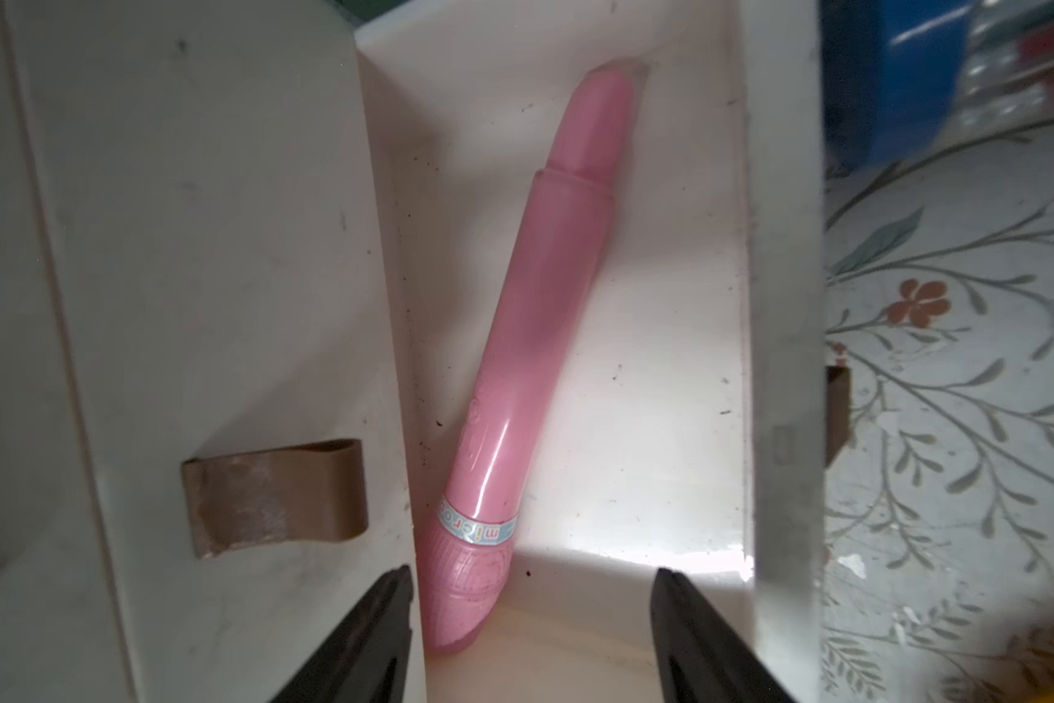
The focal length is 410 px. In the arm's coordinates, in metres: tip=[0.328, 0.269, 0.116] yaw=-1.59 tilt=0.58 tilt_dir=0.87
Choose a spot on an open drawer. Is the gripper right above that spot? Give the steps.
Open drawer: pixel (779, 254)
Going straight down, the gripper lands at: (642, 456)
Offset right in the image ≈ 0.046 m
Offset up in the image ≈ 0.073 m
Image right, in the arm's axes = (cos(yaw), sin(yaw)) = (cos(-1.59), sin(-1.59)) = (-0.019, -1.000)
Image up, in the arm's axes = (-sin(yaw), cos(yaw)) = (1.000, -0.019)
Move = offset right * image right + offset up * image up = 0.046 * (-0.019, -1.000) + 0.073 * (1.000, -0.019) = (0.072, -0.047) m
New position = tip + move = (0.328, 0.269) + (0.072, -0.047) = (0.400, 0.222) m
Distance to move = sqrt(0.072^2 + (-0.047)^2) = 0.086 m
Lined up (within 0.02 m)? 0.086 >= 0.02, so no
